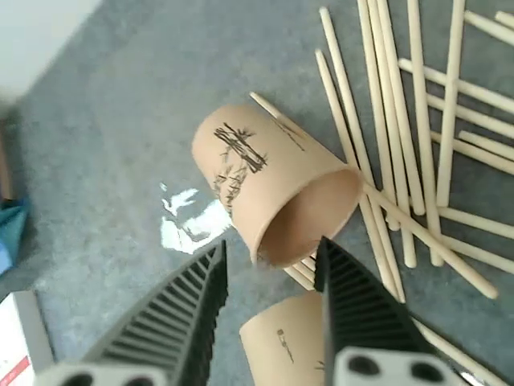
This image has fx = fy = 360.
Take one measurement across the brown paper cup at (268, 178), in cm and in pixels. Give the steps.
True size ≈ 6.2 cm
Opposite edges: (224, 204), (323, 147)
Size in pixels = √((323 - 224)² + (204 - 147)²) = 114 px
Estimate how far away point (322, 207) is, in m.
0.23
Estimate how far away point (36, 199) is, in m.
0.41
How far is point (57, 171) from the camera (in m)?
0.39
